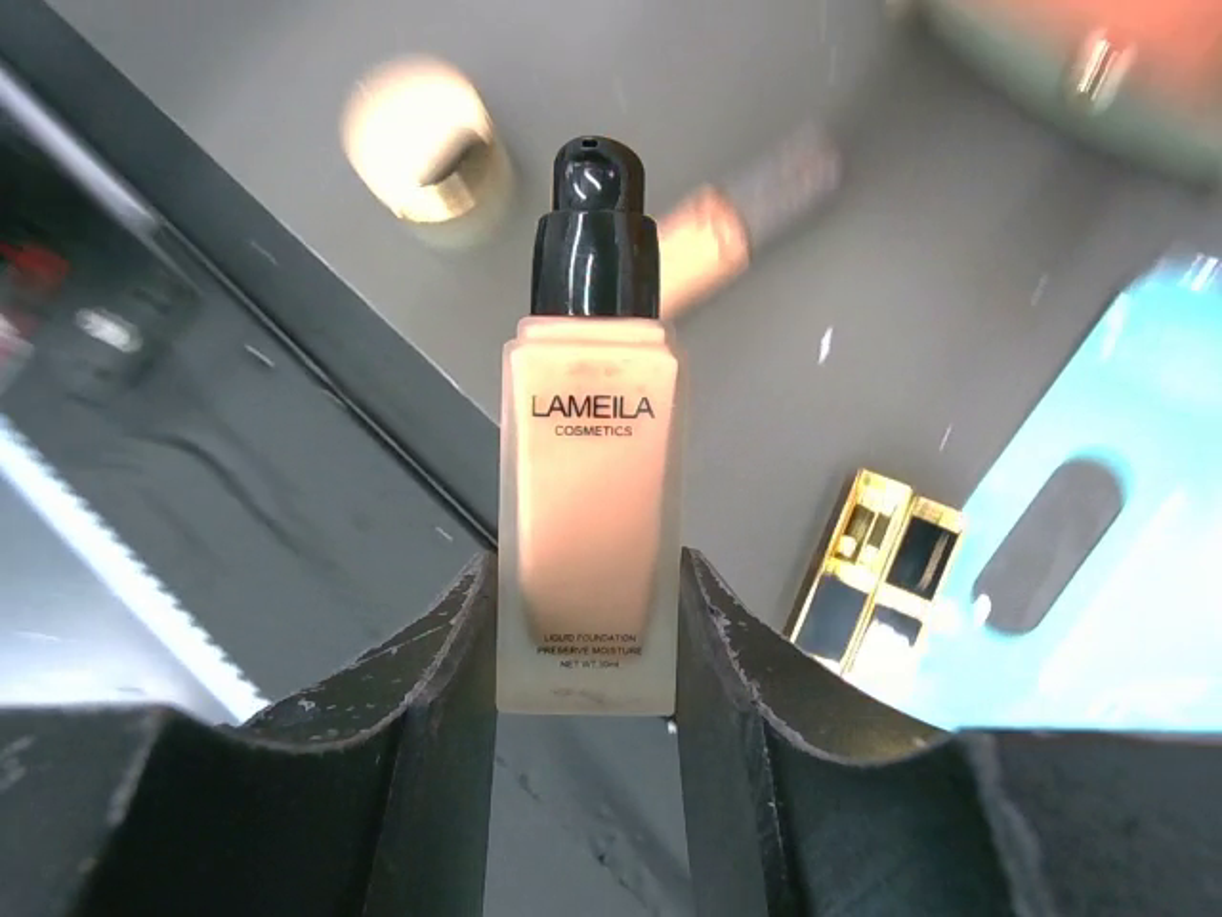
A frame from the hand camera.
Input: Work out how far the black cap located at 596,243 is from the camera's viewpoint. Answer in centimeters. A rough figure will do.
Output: I'd estimate 13 cm.
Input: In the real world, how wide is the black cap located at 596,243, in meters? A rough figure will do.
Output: 0.02 m or so.
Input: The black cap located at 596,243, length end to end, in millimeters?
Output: I make the black cap located at 596,243 about 32 mm.
